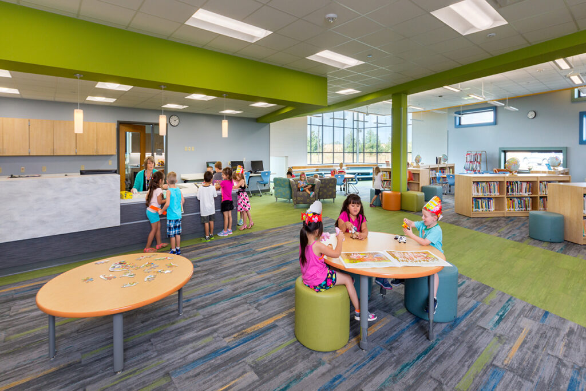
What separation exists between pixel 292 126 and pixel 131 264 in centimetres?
1180

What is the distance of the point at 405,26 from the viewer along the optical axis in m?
4.36

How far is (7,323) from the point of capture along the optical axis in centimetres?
288

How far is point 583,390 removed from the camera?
2.00m

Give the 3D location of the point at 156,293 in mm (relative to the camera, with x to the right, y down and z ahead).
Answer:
(-1038, 744, 2209)

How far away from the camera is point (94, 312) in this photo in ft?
6.41

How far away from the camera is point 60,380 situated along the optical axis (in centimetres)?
214

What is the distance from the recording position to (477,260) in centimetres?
450

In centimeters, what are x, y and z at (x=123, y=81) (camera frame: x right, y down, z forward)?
(-270, -183, 464)

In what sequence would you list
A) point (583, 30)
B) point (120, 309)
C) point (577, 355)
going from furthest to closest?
point (583, 30) > point (577, 355) > point (120, 309)

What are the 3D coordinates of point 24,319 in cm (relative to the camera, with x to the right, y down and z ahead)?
(-274, 126, 297)

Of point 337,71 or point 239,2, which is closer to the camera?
point 239,2

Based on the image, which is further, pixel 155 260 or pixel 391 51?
pixel 391 51

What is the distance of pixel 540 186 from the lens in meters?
7.29

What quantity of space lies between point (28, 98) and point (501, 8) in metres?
10.5

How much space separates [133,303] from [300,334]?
1.35m

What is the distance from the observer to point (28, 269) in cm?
418

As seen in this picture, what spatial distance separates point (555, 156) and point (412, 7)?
8702mm

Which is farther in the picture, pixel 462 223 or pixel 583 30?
pixel 462 223

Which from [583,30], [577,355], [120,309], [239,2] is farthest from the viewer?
[583,30]

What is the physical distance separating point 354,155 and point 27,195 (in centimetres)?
1667

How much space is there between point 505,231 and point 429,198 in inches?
121

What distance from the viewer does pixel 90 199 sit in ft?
14.5
